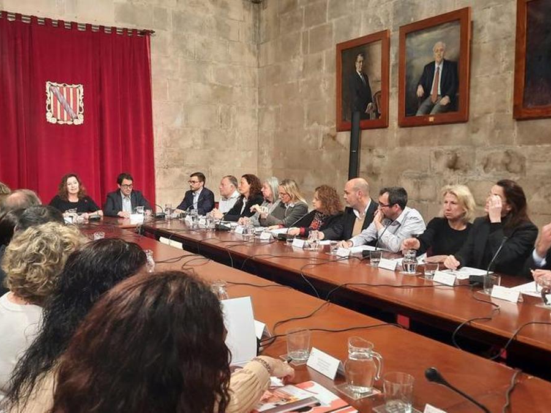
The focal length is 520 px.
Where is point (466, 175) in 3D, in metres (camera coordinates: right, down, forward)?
(1.96, -0.32, 5.33)

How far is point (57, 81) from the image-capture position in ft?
21.9

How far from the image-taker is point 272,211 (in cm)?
552

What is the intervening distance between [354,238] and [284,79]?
13.7 ft

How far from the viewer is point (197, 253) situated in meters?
4.58

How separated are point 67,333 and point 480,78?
16.1 ft

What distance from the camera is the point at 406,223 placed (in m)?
3.98

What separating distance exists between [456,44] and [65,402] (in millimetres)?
5324

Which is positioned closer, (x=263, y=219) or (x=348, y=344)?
(x=348, y=344)

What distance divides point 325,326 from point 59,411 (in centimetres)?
126

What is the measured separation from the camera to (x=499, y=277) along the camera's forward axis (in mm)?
2590

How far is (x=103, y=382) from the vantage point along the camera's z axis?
2.74 ft

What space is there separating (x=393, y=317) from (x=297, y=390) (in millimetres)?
1491

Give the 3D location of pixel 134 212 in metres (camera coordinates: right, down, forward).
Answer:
(-1.76, 0.08, 6.46)

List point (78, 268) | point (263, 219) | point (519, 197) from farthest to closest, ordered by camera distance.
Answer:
point (263, 219) → point (519, 197) → point (78, 268)

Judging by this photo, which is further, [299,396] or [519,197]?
[519,197]

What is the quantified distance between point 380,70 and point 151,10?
340 cm

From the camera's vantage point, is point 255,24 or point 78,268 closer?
point 78,268

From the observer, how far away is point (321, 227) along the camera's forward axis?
191 inches

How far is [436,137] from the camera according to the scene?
560 cm

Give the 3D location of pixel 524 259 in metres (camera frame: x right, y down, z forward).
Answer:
(1.56, 0.33, 3.23)

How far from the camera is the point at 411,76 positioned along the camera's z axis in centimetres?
577

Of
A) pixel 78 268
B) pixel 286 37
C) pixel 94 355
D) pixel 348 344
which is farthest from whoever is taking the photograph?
pixel 286 37
